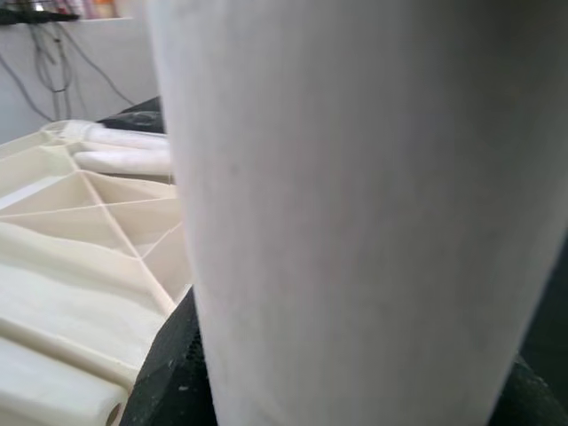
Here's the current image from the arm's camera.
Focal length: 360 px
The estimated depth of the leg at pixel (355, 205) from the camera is 5 centimetres.
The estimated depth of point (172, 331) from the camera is 7 centimetres.
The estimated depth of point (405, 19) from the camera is 4 centimetres.
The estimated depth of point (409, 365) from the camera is 5 centimetres.
